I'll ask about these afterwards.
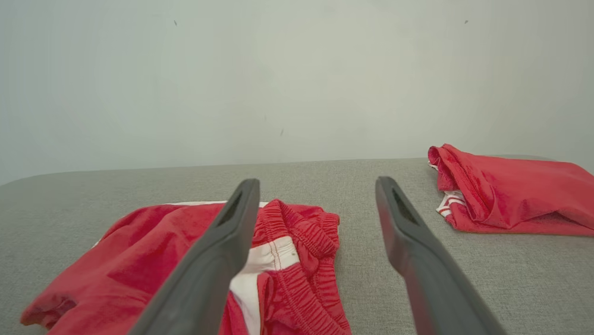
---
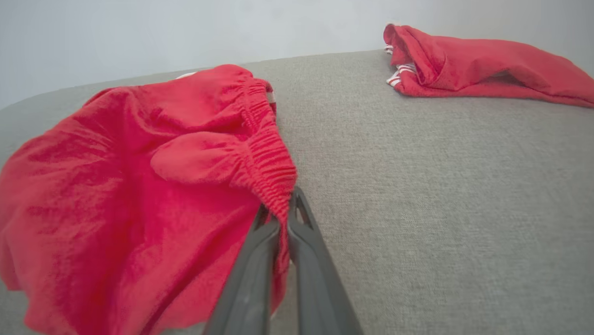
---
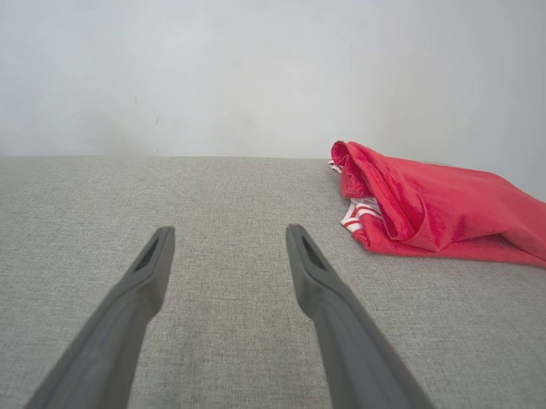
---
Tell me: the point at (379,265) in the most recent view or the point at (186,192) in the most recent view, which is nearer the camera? point at (379,265) in the most recent view
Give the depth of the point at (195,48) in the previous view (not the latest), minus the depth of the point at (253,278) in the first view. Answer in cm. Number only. 41.3
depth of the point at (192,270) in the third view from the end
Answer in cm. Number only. 7.4
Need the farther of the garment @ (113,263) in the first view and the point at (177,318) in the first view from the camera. garment @ (113,263) in the first view
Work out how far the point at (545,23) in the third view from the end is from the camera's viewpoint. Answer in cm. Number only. 49.8
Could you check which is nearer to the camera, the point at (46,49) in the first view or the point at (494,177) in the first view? point at (494,177) in the first view
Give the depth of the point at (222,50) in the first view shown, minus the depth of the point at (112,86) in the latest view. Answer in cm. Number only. 14.4
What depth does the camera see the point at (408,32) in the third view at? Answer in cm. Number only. 49.4
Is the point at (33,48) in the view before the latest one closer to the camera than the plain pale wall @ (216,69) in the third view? no
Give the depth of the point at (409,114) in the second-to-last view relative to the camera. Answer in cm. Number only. 23.7
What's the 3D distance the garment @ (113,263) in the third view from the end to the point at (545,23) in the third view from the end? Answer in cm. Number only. 74.0
